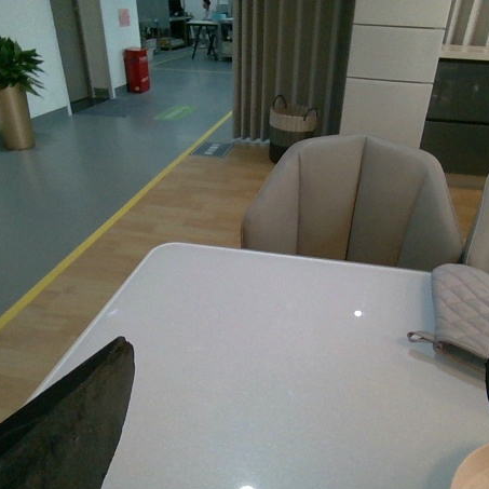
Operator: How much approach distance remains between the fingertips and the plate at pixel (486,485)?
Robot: 18.1 cm ahead.
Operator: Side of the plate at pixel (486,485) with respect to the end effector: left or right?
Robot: For the plate at pixel (486,485), it's right.
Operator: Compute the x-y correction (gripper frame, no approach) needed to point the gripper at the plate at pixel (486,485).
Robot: The gripper should go 21.0 cm to the right and 33.5 cm down.
